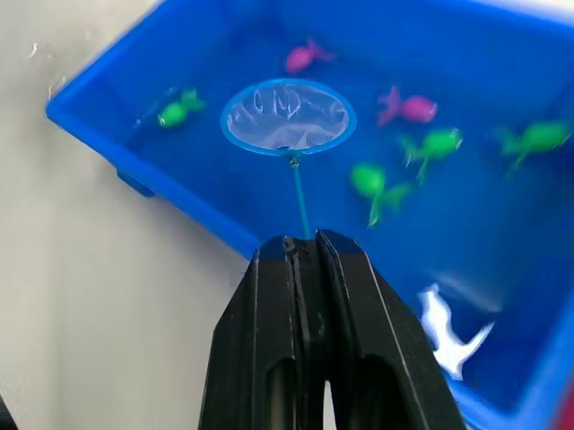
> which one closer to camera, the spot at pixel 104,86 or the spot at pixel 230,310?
the spot at pixel 230,310
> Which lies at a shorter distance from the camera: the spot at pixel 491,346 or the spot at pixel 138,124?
the spot at pixel 491,346
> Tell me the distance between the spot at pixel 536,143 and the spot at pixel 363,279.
207 millimeters
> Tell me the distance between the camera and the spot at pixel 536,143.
212 millimeters
